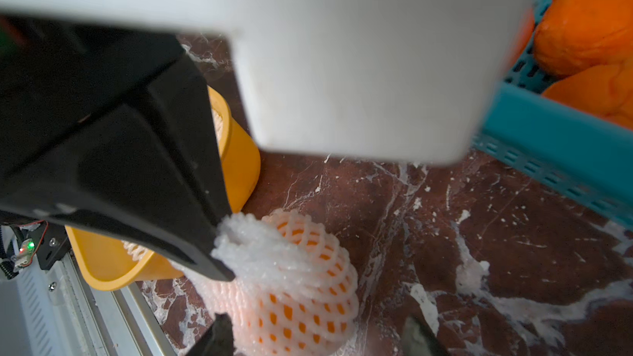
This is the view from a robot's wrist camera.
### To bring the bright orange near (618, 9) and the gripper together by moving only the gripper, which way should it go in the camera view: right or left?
Right

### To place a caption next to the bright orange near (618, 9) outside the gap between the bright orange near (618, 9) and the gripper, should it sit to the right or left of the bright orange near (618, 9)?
Right

